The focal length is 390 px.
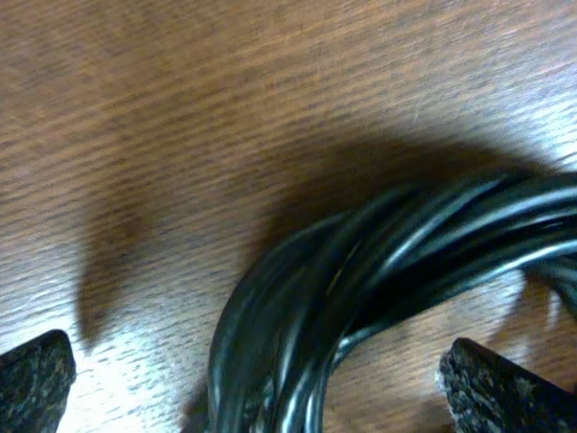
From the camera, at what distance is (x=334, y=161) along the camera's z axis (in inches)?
3.56

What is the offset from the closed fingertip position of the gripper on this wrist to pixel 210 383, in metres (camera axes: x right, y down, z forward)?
(-0.013, 0.008, 0.001)

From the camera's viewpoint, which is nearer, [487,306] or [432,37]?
[432,37]

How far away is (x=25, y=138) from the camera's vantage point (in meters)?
0.082

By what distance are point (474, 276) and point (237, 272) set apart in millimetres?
53

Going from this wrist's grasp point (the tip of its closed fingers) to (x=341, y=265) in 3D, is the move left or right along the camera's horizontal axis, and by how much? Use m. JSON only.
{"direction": "right", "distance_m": 0.017}

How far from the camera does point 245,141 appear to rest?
87mm

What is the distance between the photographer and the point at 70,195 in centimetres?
8.7

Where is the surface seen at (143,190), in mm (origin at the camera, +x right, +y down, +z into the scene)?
(-33, -6, 88)

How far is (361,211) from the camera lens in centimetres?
8.5

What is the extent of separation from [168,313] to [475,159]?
0.275 ft

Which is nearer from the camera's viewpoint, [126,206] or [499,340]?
[126,206]

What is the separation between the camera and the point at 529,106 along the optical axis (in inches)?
3.56

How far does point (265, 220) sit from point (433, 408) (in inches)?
3.05

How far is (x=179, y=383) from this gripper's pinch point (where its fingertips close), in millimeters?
29

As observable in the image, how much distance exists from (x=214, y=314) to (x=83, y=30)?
0.233 feet

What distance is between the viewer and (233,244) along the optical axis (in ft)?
0.310

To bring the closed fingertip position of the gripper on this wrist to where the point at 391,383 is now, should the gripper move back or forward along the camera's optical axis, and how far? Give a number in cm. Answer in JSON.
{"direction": "forward", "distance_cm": 1.7}

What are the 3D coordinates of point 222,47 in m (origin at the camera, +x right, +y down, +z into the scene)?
(-0.014, -0.035, 0.080)

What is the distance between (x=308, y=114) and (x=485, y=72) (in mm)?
40

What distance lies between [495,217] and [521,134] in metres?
0.029

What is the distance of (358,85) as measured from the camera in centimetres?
8.6

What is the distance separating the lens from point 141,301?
0.097 metres

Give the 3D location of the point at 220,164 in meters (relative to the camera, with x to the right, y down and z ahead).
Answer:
(-0.016, -0.012, 0.088)
